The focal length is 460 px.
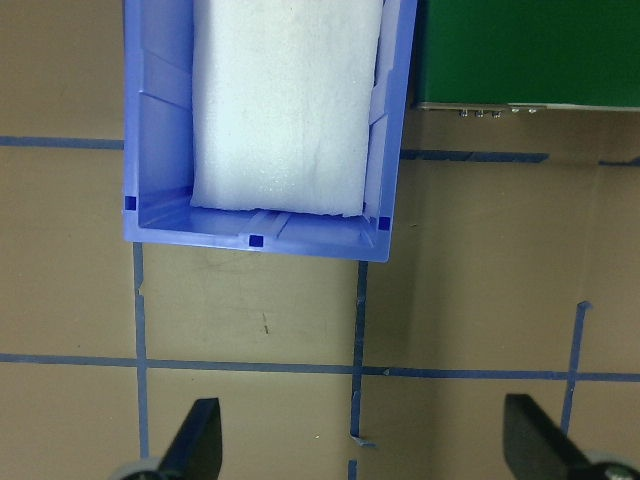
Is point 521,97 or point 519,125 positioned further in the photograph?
point 519,125

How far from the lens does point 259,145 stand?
17.38 inches

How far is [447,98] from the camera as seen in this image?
39.4 centimetres

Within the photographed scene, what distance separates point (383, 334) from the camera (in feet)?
1.685

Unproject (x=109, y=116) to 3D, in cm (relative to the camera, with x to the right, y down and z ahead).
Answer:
(-21.7, -12.7, 47.1)

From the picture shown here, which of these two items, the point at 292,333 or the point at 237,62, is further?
the point at 292,333

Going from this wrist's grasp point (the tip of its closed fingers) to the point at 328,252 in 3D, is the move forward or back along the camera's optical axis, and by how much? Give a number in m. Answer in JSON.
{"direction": "forward", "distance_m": 0.188}

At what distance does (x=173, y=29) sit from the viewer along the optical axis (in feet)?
1.254

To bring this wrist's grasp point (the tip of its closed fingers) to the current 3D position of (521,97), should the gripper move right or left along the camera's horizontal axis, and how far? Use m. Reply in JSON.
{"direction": "right", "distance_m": 0.156}

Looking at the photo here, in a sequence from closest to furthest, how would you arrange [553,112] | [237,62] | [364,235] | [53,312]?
[364,235] → [237,62] → [553,112] → [53,312]

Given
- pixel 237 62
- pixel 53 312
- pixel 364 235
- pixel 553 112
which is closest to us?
pixel 364 235

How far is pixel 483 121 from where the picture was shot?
1.546 ft

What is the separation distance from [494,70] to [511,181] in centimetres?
13.4

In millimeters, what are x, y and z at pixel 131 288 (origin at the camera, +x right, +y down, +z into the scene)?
(-208, 51, 504)

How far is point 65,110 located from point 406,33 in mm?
351

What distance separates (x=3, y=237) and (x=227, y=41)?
0.319 m

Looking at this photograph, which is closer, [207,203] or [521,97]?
[521,97]

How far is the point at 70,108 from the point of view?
470mm

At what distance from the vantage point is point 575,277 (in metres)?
0.502

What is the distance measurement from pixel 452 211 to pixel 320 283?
0.160 meters

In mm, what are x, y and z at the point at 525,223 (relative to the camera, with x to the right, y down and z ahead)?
(215, -19, 491)

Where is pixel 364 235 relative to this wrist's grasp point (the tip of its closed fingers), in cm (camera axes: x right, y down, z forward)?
(2.3, -6.3, 22.9)

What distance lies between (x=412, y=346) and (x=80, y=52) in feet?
1.512

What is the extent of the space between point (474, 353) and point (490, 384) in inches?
1.68

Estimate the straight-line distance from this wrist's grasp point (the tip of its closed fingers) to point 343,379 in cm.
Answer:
37.7

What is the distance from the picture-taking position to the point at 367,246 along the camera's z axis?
35.0 cm

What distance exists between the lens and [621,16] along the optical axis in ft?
1.255
